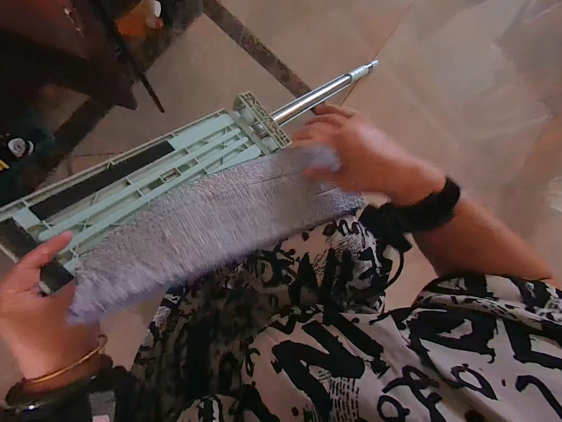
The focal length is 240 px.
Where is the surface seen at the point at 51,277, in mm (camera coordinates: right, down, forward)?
(-225, 65, 239)

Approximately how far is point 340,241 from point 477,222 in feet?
0.56

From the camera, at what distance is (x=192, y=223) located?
24.1cm

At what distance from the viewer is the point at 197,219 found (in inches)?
9.62

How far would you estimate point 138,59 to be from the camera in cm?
61.1

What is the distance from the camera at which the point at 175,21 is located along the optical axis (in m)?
0.63

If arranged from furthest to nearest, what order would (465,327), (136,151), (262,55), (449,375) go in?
(262,55) → (136,151) → (465,327) → (449,375)

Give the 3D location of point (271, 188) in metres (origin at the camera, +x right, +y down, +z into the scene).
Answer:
(-0.011, -0.026, 0.286)

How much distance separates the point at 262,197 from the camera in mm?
277

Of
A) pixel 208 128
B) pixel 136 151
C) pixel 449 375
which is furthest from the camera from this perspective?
pixel 208 128

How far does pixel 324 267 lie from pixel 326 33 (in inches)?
34.93

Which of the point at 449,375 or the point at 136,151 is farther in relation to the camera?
the point at 136,151

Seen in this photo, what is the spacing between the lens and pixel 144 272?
0.691 feet

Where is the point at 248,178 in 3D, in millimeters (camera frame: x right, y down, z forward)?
(-38, -38, 286)

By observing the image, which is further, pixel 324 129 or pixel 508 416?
pixel 324 129

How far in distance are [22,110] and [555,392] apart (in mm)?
847

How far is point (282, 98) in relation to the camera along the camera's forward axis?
781 mm

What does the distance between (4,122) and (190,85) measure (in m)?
0.40

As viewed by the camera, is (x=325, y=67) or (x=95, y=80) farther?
(x=325, y=67)

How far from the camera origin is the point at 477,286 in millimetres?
249

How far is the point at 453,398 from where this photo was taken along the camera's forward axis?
0.16 m

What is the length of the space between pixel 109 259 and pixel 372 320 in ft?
0.83
